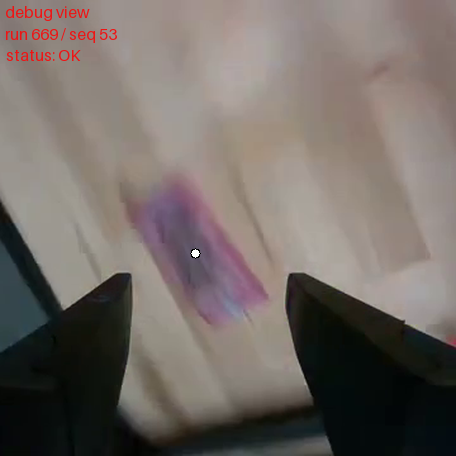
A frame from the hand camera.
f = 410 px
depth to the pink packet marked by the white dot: 31 cm
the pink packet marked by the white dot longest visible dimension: 12 cm
